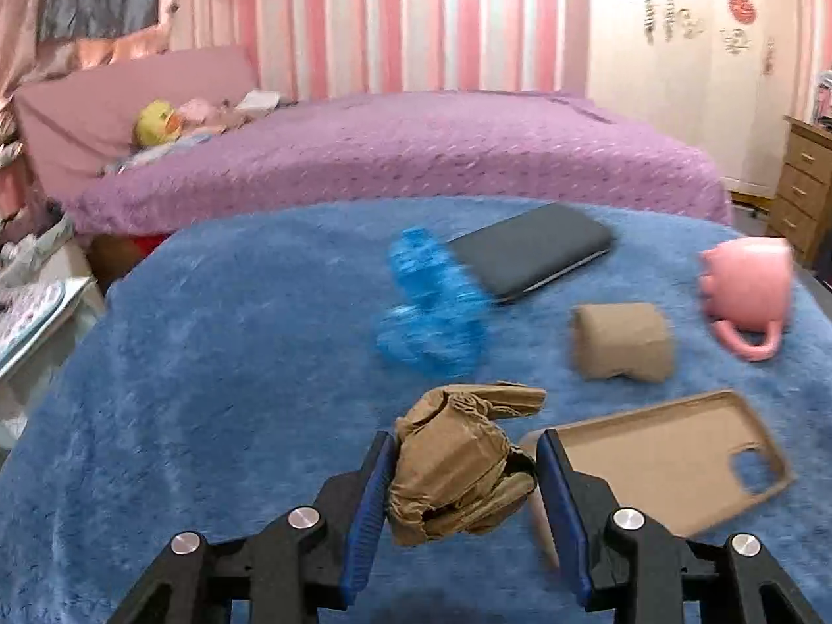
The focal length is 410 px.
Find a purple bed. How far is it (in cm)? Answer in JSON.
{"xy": [397, 149], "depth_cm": 86.6}
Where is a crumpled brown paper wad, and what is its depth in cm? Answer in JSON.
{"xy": [457, 470], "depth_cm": 9.7}
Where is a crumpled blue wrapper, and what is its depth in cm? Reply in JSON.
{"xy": [428, 312], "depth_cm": 22.7}
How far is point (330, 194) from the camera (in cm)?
88.8
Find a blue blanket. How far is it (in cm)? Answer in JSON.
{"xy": [203, 384], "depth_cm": 22.0}
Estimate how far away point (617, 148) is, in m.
0.868
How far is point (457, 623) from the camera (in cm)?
13.0
